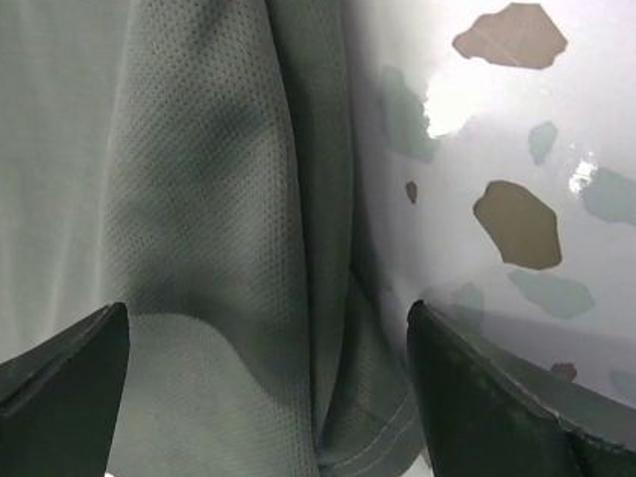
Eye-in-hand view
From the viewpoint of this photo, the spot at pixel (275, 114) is 11.9 cm away.
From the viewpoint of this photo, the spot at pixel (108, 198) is 14.0 cm away.
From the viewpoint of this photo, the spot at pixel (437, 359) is 12.6 cm away.
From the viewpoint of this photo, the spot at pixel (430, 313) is 13.6 cm away.
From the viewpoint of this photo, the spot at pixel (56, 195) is 19.5 cm away.
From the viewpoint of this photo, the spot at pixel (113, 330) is 12.8 cm away.
